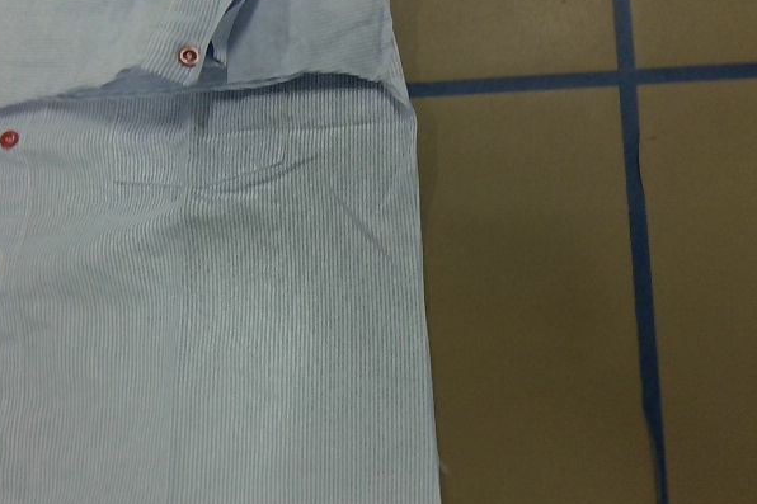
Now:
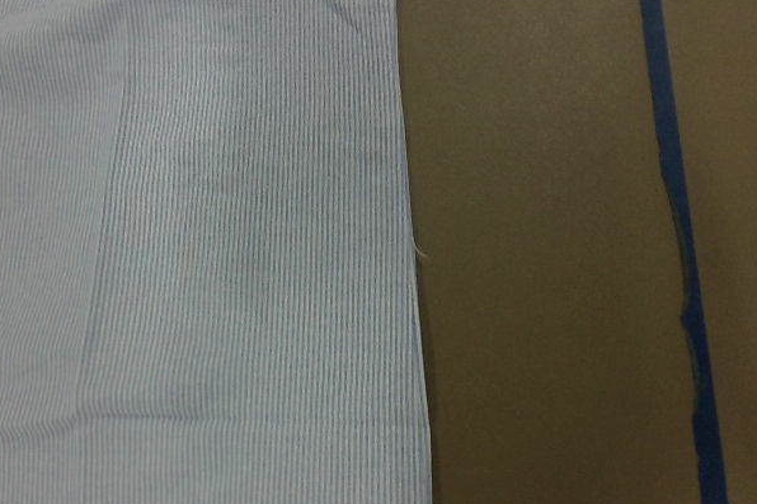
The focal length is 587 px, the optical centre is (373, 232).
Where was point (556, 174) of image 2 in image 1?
[552, 401]
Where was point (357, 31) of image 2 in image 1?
[387, 258]
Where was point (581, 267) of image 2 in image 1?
[569, 482]
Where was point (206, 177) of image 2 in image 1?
[260, 386]
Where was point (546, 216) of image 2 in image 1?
[543, 437]
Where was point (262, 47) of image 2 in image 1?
[304, 268]
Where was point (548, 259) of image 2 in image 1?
[543, 474]
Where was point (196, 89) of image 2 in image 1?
[247, 303]
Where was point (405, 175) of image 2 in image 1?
[429, 396]
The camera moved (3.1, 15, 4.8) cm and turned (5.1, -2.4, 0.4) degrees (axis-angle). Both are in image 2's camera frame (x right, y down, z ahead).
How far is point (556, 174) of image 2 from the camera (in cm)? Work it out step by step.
In image 1: (552, 401)
Lens distortion: small
Corrected for the turn = (552, 401) rotated by (-5.1, 2.4, -0.4) degrees = (587, 461)
Parallax in y = 461 - 174 = 287 px
Pixels from centre = 461 - 232 = 229 px
Depth = (focal length × move down - pixels from centre × move ahead) / parallax = (587 × 15 - 229 × 4.8) / 287 = (8805 - 1099.2) / 287 = 7705.8 / 287 = 26.8 cm
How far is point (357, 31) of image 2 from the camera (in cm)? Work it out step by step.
In image 1: (387, 258)
Lens distortion: small
Corrected for the turn = (387, 258) rotated by (-5.1, 2.4, -0.4) degrees = (412, 311)
Parallax in y = 311 - 31 = 280 px
Pixels from centre = 311 - 232 = 79 px
Depth = (focal length × move down - pixels from centre × move ahead) / parallax = (587 × 15 - 79 × 4.8) / 280 = (8805 - 379.2) / 280 = 8425.8 / 280 = 30.1 cm
